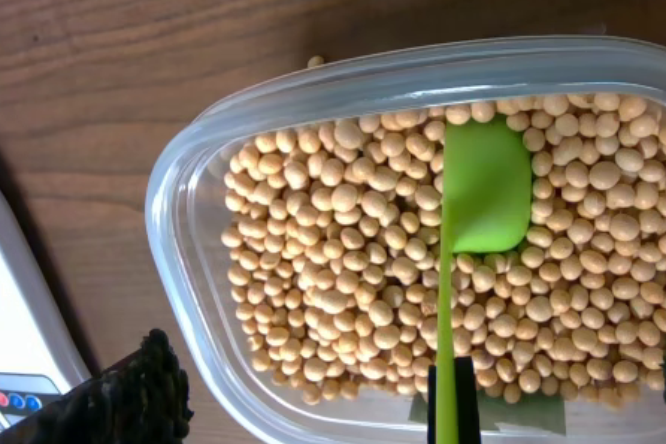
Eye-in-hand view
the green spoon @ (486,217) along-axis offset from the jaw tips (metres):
0.046
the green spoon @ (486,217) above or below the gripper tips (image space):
above
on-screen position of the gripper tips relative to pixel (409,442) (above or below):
above
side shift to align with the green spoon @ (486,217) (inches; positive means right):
+0.9
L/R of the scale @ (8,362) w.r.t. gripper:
left
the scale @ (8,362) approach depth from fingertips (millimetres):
133
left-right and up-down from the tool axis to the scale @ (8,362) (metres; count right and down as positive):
[-0.226, +0.130]
